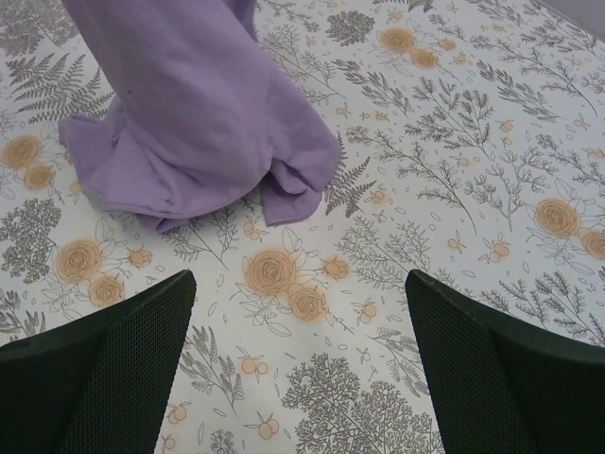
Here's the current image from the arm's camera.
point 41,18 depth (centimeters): 45.5
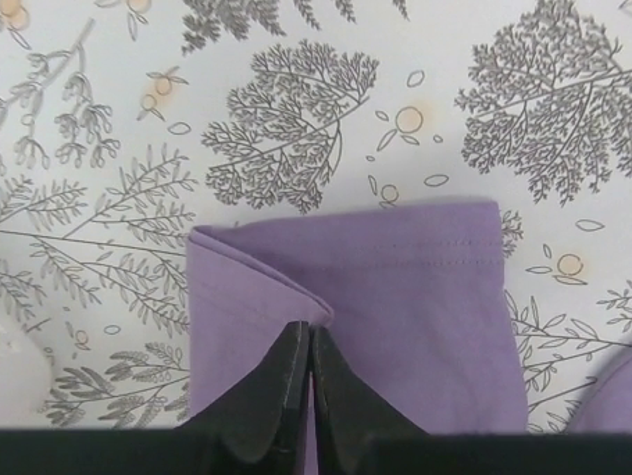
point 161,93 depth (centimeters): 21.4
